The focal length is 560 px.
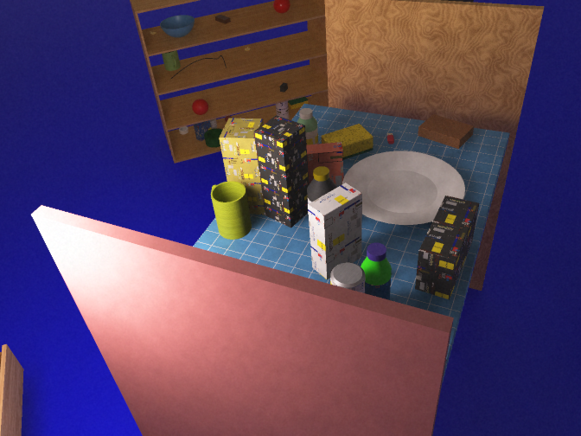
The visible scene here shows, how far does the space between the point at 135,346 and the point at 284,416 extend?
25.7 centimetres

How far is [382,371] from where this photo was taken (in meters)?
0.63

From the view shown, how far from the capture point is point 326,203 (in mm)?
959

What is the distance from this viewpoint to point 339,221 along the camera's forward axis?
971mm

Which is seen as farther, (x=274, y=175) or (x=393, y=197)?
(x=393, y=197)

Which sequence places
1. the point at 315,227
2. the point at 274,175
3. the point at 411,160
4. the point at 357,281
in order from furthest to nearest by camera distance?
the point at 411,160 → the point at 274,175 → the point at 315,227 → the point at 357,281

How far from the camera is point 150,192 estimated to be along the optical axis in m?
2.58

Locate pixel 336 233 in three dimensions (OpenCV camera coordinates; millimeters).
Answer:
(81, 26, 984)

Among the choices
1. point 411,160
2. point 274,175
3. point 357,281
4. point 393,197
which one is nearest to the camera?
point 357,281

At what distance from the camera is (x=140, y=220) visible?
7.990ft

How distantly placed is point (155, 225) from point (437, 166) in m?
1.48

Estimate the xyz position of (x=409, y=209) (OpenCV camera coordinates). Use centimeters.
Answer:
(24.5, -1.7, 116.3)

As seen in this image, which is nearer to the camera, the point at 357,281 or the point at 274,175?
the point at 357,281

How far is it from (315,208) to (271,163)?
0.17 metres

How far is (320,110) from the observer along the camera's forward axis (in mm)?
1499

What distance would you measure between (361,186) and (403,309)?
676 millimetres

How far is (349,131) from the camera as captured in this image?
1339mm

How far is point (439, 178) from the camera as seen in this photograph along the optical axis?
1.23 m

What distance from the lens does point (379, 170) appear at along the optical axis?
4.155 feet

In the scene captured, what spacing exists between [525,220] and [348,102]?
0.99 m

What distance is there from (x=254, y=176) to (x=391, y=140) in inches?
15.61

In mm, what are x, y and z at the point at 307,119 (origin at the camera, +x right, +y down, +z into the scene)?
(39, -228, 1299)

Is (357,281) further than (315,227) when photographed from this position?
No
